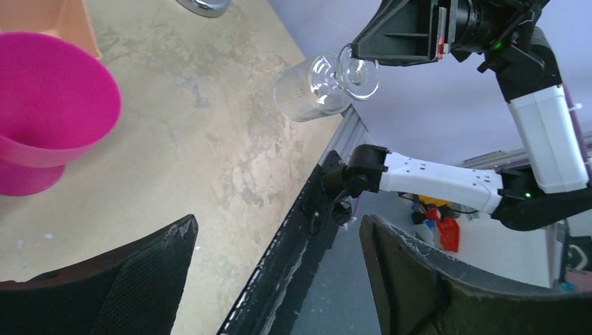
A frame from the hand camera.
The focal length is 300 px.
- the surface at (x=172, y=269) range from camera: 0.117 m.
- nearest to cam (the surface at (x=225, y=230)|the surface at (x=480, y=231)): The surface at (x=225, y=230).
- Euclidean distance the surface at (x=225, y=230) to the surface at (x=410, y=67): 0.571 m.
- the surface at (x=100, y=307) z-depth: 0.075 m.
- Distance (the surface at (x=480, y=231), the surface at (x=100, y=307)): 3.243 m.
